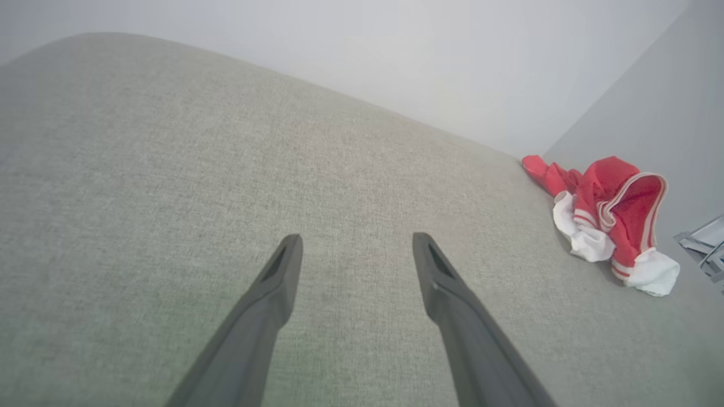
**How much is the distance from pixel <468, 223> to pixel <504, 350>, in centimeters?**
About 21.5 centimeters apart.

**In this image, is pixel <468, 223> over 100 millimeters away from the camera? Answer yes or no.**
yes

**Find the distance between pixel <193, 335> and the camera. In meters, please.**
Somewhere near 0.141 meters.

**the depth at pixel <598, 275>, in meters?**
0.288 meters or so.

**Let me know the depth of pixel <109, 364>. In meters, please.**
About 0.123 meters.

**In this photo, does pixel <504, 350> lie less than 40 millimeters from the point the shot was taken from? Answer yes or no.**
no

